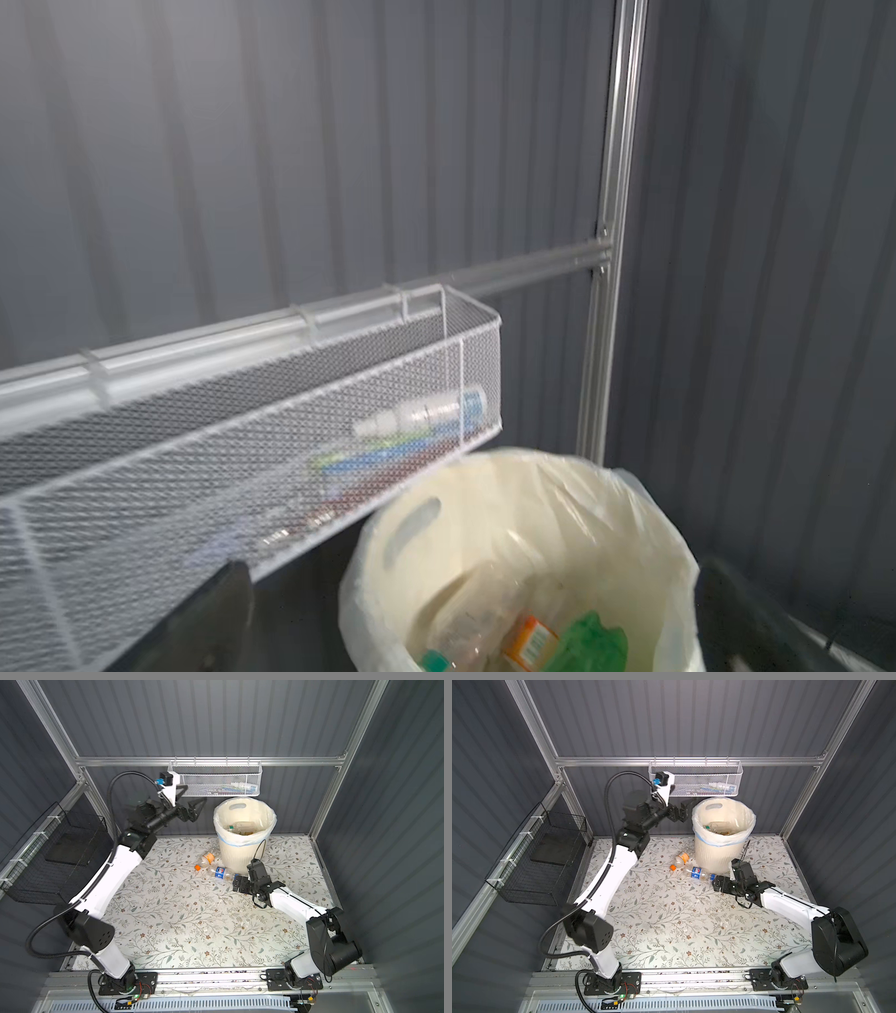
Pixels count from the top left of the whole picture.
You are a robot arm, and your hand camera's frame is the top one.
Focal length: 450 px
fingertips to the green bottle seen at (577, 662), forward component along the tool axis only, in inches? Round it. 7in
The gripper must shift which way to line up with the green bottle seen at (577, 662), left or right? right
